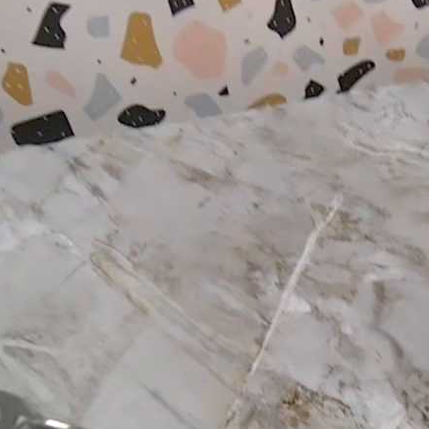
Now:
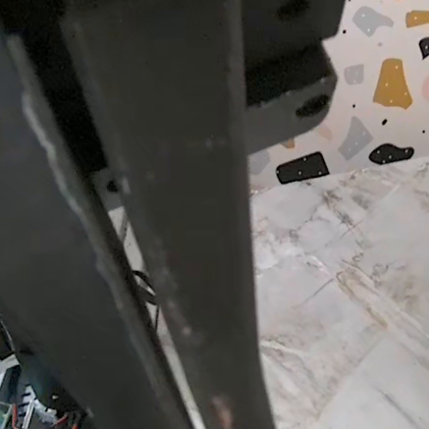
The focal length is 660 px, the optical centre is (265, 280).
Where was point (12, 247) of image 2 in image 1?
moved
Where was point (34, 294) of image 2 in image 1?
moved
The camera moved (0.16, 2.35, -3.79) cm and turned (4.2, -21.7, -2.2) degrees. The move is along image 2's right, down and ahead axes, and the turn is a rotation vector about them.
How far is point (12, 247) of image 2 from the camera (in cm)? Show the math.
Same point in image 1: it moved, so can't triangulate
Depth by eye: about 7.3 cm
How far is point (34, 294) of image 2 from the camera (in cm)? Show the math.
Same point in image 1: it moved, so can't triangulate
Depth by eye: about 7.4 cm
